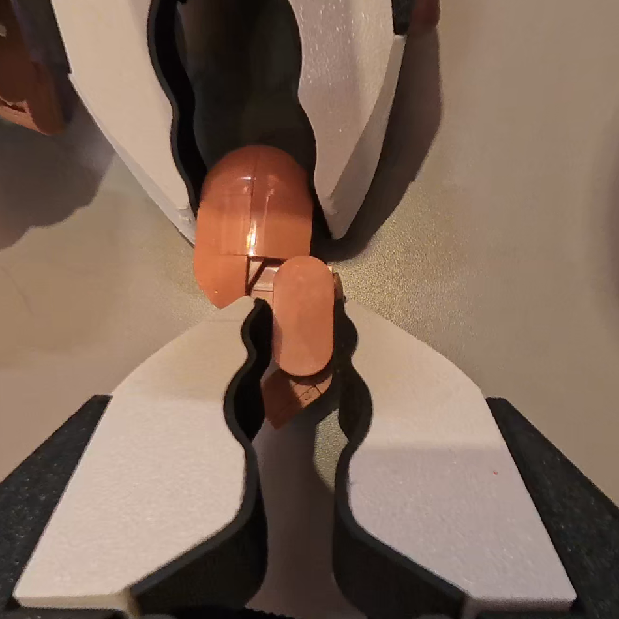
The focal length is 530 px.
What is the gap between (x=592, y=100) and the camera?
0.172m

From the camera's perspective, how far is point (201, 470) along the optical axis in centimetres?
7.7

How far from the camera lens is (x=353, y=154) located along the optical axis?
0.448 ft

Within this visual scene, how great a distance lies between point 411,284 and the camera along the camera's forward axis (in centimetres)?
16.6

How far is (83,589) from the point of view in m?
0.059

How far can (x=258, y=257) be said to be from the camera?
0.141m

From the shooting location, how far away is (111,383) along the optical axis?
0.169 meters

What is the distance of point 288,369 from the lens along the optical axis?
13.4 cm
